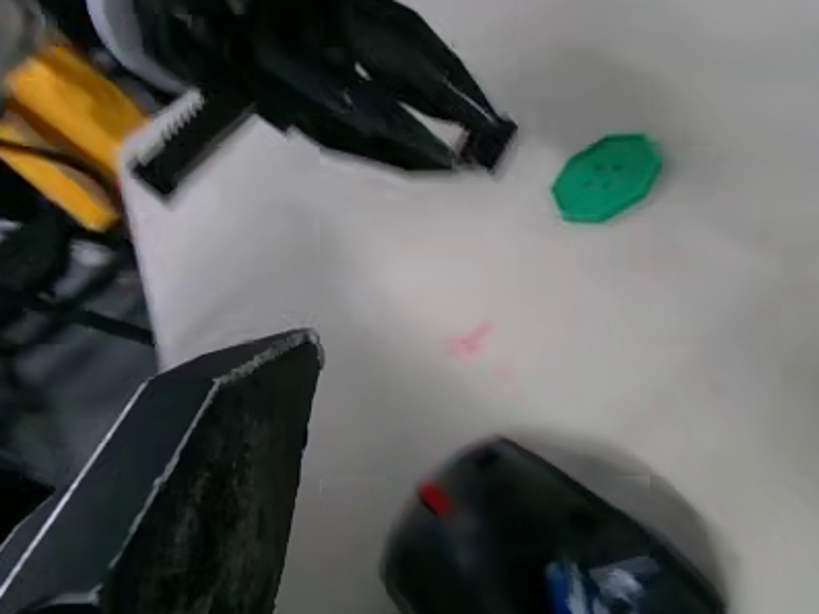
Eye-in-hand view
Q: If I'm looking through this camera, how far away is the small green disc? Report lengths in inches.
A: Approximately 12.4 inches
Q: With the gripper opened to 1 inch, will the small green disc fit between the fingers?
A: No
